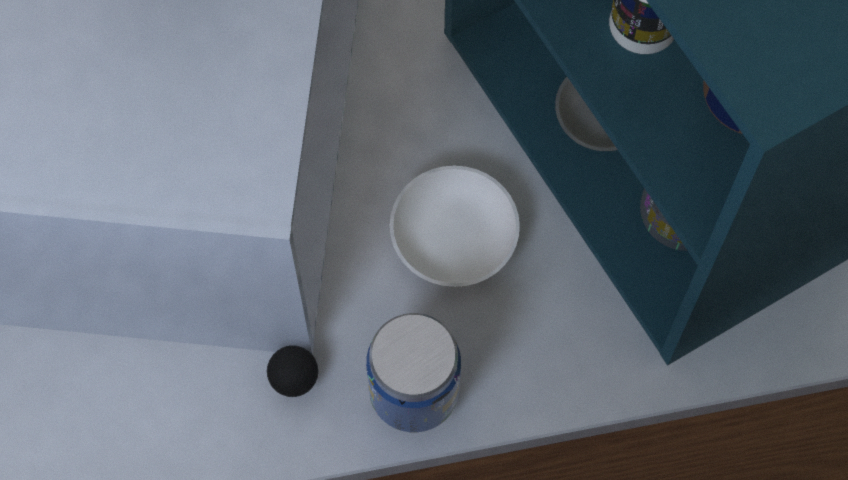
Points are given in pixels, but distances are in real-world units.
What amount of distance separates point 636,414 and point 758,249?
0.22m

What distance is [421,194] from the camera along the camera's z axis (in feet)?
4.62

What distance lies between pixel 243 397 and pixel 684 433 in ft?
2.54

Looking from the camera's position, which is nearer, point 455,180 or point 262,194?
point 262,194

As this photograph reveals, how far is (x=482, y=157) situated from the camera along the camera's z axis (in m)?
1.43

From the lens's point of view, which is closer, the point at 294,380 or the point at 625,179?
the point at 294,380

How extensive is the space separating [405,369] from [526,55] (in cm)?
32.5

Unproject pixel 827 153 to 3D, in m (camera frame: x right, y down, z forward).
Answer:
(0.246, -0.053, 1.065)

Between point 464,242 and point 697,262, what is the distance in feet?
0.88

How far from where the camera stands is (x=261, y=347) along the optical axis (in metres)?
1.37

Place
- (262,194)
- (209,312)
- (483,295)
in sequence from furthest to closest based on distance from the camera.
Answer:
(483,295)
(209,312)
(262,194)

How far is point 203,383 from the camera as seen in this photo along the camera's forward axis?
4.479 feet

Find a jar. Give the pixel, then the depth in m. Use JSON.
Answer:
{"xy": [413, 372], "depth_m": 1.269}

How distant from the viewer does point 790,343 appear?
54.23 inches

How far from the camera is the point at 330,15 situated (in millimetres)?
1470

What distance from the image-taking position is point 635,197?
1.41 metres

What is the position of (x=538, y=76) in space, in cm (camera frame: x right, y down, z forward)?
(9.5, -13.5, 144.8)

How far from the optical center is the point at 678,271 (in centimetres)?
138.7

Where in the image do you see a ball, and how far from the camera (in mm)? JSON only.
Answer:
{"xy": [292, 371], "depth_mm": 1328}
